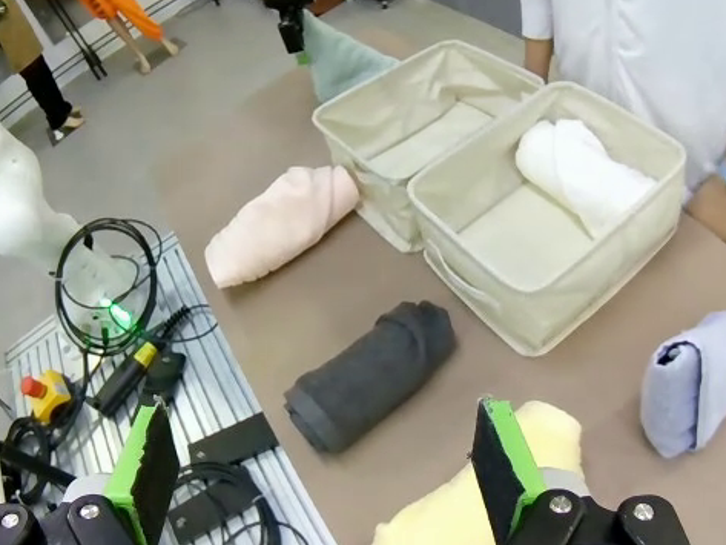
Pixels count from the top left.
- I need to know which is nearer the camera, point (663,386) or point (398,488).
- Point (663,386).
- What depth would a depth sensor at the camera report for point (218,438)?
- 82.2 cm.
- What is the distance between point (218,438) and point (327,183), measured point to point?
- 42.6 cm.
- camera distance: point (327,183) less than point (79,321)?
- Yes.
